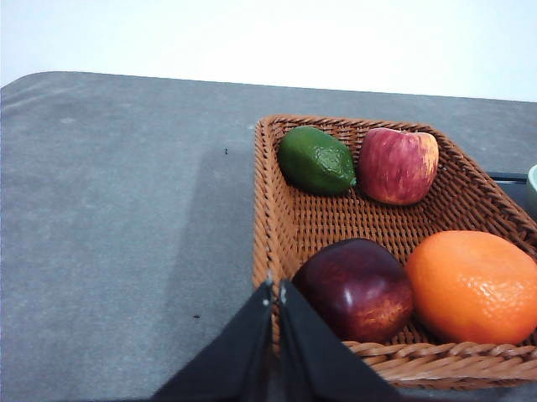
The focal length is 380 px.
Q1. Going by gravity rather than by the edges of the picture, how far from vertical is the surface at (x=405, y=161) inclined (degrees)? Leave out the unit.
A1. 24

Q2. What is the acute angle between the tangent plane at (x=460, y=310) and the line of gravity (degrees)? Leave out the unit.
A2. 23

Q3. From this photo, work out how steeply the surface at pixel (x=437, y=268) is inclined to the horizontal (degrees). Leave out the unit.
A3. 37

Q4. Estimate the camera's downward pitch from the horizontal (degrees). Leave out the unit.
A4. 33

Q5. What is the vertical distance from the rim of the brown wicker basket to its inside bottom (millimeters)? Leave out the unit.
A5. 56

